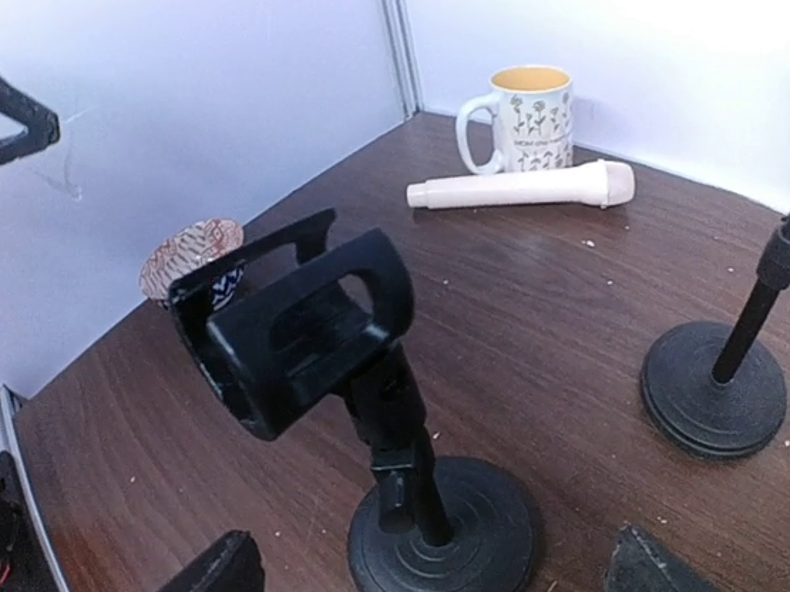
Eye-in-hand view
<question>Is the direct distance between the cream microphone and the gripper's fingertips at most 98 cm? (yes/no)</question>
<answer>Yes</answer>
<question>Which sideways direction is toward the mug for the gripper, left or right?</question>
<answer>right</answer>
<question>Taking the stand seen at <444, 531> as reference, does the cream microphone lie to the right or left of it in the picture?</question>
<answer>right</answer>
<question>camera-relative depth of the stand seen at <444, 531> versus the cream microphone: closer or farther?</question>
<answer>closer</answer>
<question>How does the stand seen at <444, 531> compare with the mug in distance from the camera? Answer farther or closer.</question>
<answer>closer</answer>
